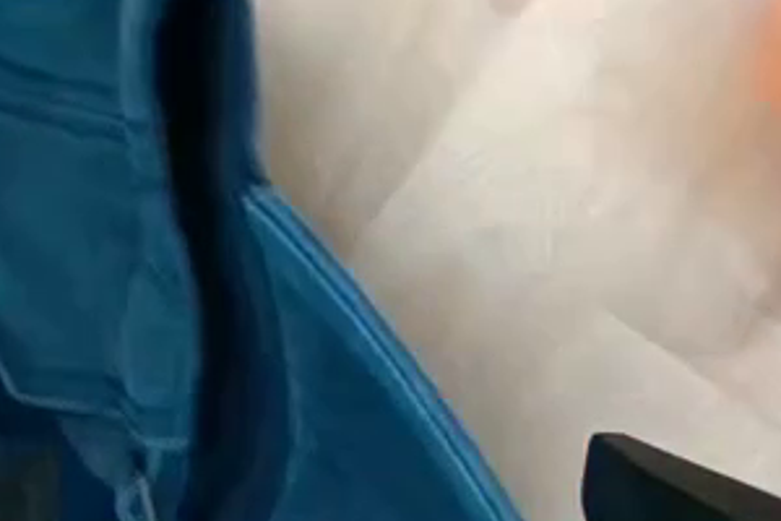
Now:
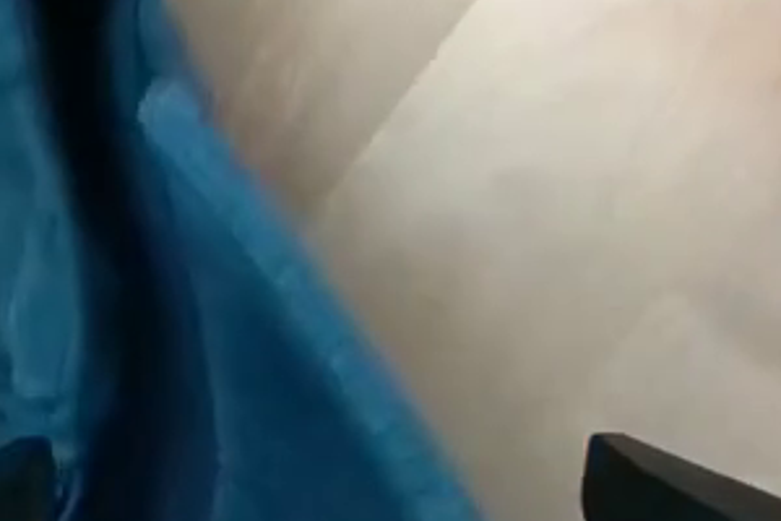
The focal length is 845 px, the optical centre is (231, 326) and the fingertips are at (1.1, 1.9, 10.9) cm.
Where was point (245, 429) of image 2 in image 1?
[316, 421]
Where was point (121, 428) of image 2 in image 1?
[208, 426]
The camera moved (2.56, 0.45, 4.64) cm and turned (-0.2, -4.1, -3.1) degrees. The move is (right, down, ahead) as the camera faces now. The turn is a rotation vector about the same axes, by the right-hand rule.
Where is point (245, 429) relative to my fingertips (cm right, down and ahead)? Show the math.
Match in image 1: (316, 421)
Lens distortion: small
Without the rotation = (316, 421) rotated by (0.2, 4.1, 3.1) degrees = (372, 425)
Shift in x = 372 − 245 = 127 px
Pixels from centre = 372 − 231 = 141 px
Depth = (focal length × move right − pixels from centre × move ahead) / shift = (845 × 2.56 − 141 × 4.64) / 127 = (2163.2 − 654.24) / 127 = 1508.96 / 127 = 11.9 cm
Right of the camera = (x − centre x) × depth / focal length = (245 − 231) × 11.9 / 845 = 0.2 cm
Down from the camera = (y − centre y) × depth / focal length = (429 − 326) × 11.9 / 845 = 1.5 cm
Offset = (right, down, depth) − fingertips = (0.2, 1.5, 11.9) − (1.1, 1.9, 10.9) = (-0.9, -0.4, 1.0) cm
Between the fingers? maybe
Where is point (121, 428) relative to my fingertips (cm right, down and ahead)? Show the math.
Match in image 1: (208, 426)
Lens distortion: small
Without the rotation = (208, 426) rotated by (0.2, 4.1, 3.1) degrees = (263, 423)
Shift in x = 263 − 121 = 142 px
Pixels from centre = 263 − 231 = 32 px
Depth = (focal length × move right − pixels from centre × move ahead) / shift = (845 × 2.56 − 32 × 4.64) / 142 = (2163.2 − 148.48) / 142 = 2014.72 / 142 = 14.2 cm
Right of the camera = (x − centre x) × depth / focal length = (121 − 231) × 14.2 / 845 = -1.8 cm
Down from the camera = (y − centre y) × depth / focal length = (428 − 326) × 14.2 / 845 = 1.7 cm
Offset = (right, down, depth) − fingertips = (-1.8, 1.7, 14.2) − (1.1, 1.9, 10.9) = (-2.9, -0.2, 3.3) cm
Between the fingers? no
